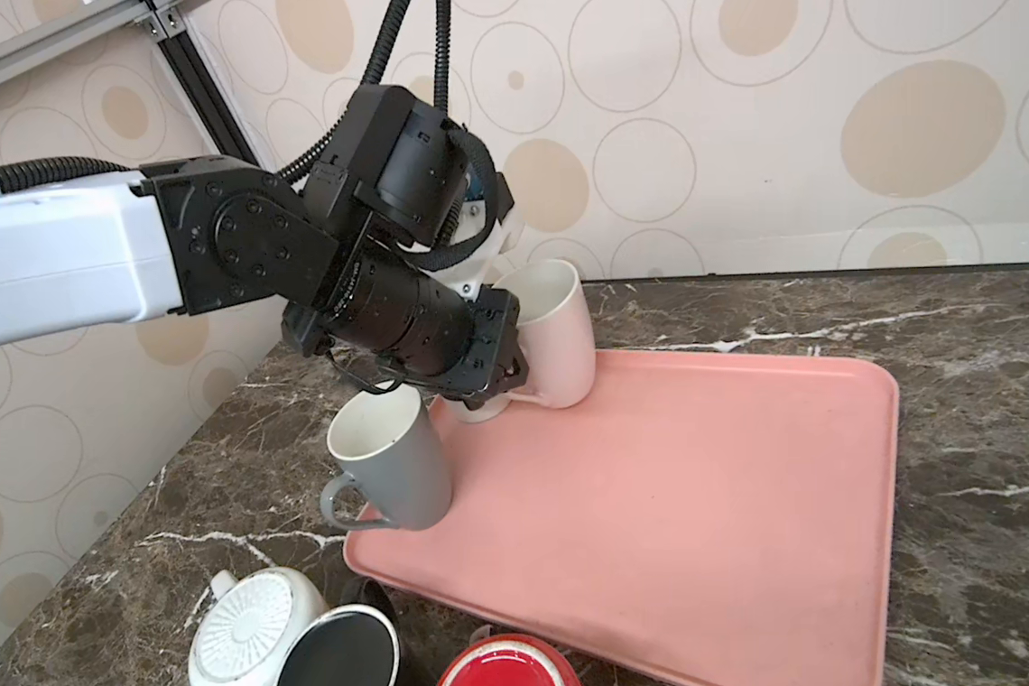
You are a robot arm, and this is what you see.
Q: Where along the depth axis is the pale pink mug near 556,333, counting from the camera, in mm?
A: 469
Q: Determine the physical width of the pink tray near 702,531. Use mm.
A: 305
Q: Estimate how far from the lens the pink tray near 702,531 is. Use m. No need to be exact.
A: 0.42
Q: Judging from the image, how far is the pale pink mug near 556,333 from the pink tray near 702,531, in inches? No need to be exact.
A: 7
